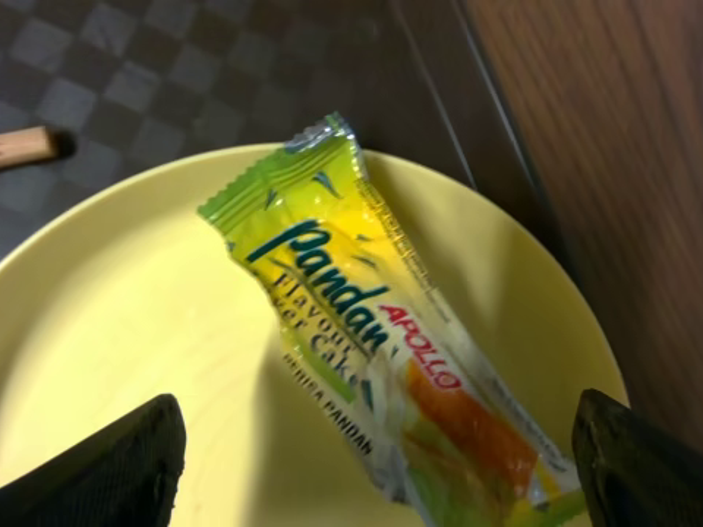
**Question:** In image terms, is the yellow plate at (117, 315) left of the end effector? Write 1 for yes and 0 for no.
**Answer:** 1

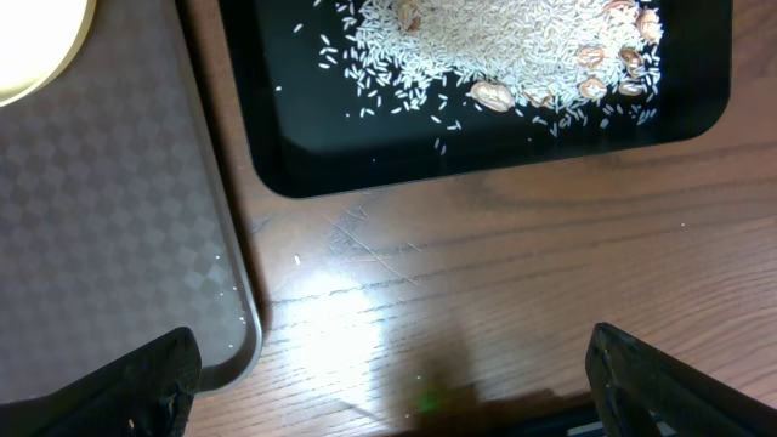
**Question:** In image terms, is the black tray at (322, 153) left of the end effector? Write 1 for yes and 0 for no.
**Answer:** 1

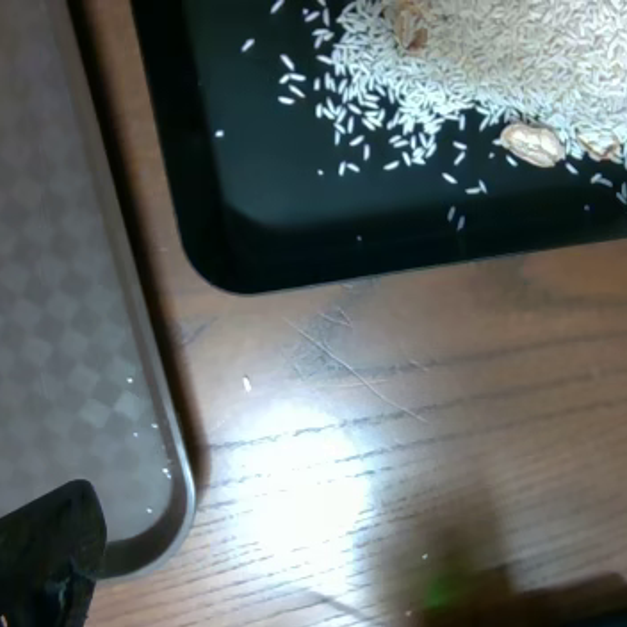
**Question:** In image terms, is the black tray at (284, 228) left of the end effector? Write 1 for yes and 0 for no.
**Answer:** 1

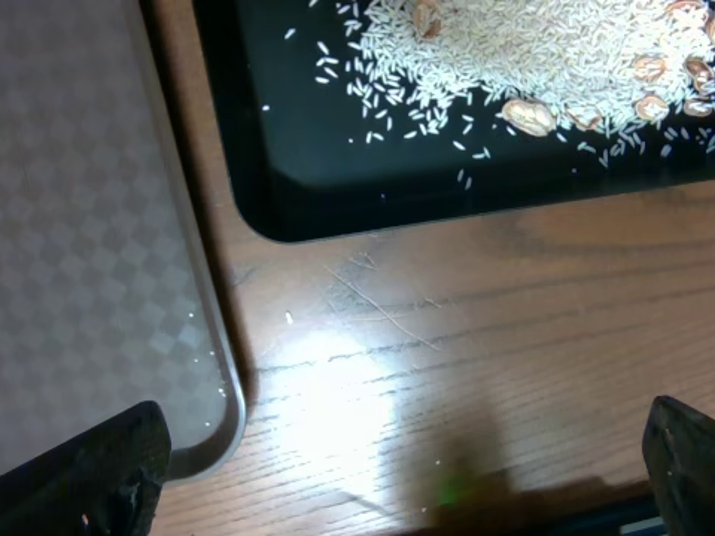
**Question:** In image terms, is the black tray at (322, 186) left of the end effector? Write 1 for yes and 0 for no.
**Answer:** 1

